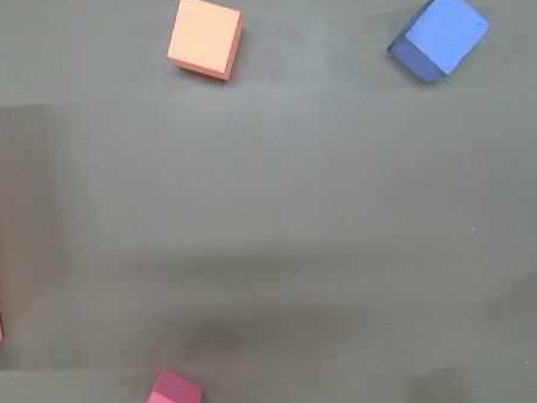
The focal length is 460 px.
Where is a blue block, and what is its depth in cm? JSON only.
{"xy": [447, 29], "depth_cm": 44.3}
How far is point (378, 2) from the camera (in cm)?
49.7
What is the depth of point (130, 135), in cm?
54.3
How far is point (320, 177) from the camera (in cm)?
53.9
